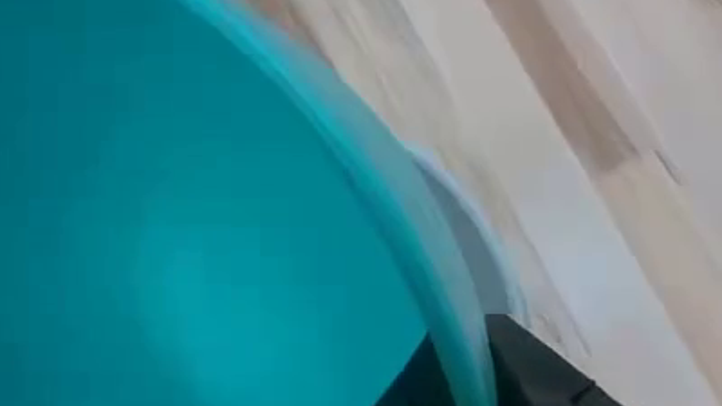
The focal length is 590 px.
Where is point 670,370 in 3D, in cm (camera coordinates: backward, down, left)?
(-27.4, 8.3, -15.3)

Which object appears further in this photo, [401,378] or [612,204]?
[612,204]

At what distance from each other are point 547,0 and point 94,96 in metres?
0.28

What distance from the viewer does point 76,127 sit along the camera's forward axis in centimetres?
13.7

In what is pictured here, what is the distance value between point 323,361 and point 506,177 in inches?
8.04

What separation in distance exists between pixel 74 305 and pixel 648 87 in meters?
0.29

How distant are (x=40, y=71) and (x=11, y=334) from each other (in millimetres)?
69

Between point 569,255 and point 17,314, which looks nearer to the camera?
point 17,314

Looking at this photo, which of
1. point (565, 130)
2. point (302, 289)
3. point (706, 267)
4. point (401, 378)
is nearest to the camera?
point (401, 378)

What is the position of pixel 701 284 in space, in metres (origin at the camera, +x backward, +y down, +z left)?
(-0.282, 0.041, -0.172)

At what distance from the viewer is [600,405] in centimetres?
6.8

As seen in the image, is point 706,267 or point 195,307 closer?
point 195,307

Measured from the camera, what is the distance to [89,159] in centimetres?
14.0

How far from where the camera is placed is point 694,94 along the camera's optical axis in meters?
0.31

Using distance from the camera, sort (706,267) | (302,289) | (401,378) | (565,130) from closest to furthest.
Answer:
1. (401,378)
2. (302,289)
3. (706,267)
4. (565,130)

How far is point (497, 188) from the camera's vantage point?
314 millimetres

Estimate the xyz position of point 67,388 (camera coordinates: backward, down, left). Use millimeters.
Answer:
(-157, 49, 76)

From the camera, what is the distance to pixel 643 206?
0.30 m

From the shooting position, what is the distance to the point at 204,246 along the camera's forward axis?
142 millimetres

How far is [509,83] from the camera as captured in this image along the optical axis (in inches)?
12.92

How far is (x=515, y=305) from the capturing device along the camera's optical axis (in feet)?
0.97

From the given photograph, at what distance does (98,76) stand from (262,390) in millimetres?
81

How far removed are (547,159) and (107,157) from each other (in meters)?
0.24
